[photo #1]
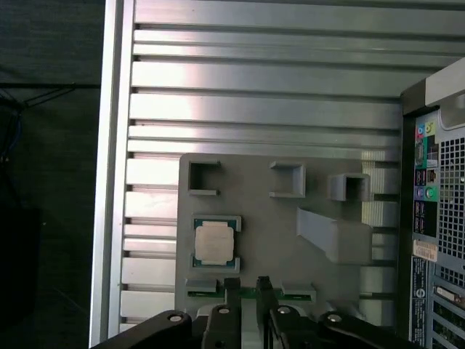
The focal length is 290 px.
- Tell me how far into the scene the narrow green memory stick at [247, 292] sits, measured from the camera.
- By my estimate, the narrow green memory stick at [247, 292] is 33 centimeters from the camera.
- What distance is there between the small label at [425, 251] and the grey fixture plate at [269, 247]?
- A string stretched from the small label at [425, 251] to the grey fixture plate at [269, 247] would measure 17 centimeters.
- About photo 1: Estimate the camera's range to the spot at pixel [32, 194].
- From the lens, the spot at pixel [32, 194] is about 121 centimeters away.
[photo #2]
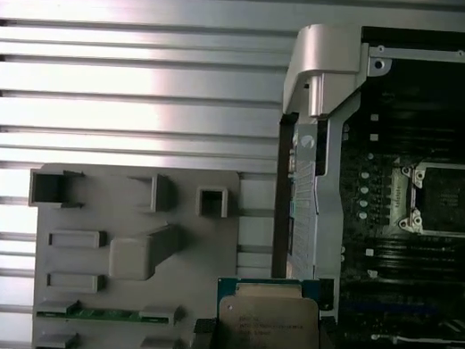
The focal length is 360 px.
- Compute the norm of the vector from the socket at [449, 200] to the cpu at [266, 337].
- Going straight from the socket at [449, 200] to the cpu at [266, 337] covers 30 centimeters.
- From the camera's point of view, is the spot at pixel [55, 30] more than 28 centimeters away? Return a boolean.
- true
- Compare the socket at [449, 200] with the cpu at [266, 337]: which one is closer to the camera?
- The socket at [449, 200] and the cpu at [266, 337] differ in depth, and the closer of them is the cpu.
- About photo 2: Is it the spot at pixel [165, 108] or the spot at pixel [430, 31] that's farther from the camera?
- Between the spot at pixel [165, 108] and the spot at pixel [430, 31], the one lying at greater depth is the spot at pixel [165, 108].
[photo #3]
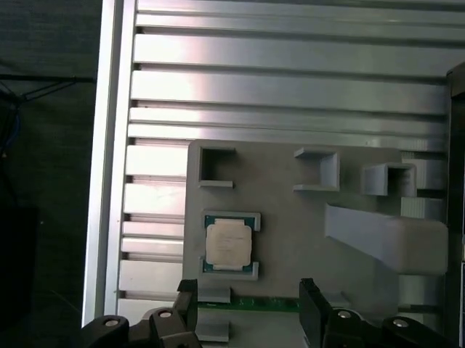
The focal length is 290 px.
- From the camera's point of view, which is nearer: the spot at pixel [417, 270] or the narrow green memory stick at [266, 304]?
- Comparing the spot at pixel [417, 270] and the narrow green memory stick at [266, 304], the smaller distance from the camera belongs to the spot at pixel [417, 270].
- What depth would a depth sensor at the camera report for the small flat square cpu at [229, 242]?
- The range from the camera to the small flat square cpu at [229, 242] is 28 centimeters.
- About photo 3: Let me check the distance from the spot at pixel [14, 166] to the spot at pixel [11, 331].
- The distance from the spot at pixel [14, 166] to the spot at pixel [11, 331] is 66 centimeters.
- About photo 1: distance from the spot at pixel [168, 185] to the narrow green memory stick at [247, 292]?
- The direct distance between the spot at pixel [168, 185] and the narrow green memory stick at [247, 292] works out to 16 centimeters.
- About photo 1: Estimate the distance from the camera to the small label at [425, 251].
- The small label at [425, 251] has a depth from the camera of 31 centimeters.
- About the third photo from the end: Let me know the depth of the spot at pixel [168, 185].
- The spot at pixel [168, 185] appears at a camera distance of 35 centimeters.
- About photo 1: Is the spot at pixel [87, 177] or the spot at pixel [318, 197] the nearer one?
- Comparing how far the spot at pixel [87, 177] and the spot at pixel [318, 197] are from the camera, the nearer is the spot at pixel [318, 197].
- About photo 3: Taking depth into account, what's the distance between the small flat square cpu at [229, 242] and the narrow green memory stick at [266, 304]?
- Taking depth into account, the small flat square cpu at [229, 242] and the narrow green memory stick at [266, 304] are 7 centimeters apart.
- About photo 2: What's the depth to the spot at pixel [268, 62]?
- From where the picture was taken, the spot at pixel [268, 62] is about 40 centimeters away.
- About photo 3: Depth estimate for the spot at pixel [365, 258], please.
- The camera is separated from the spot at pixel [365, 258] by 29 centimeters.
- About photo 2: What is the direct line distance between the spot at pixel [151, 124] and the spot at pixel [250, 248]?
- Taking depth into account, the spot at pixel [151, 124] and the spot at pixel [250, 248] are 18 centimeters apart.
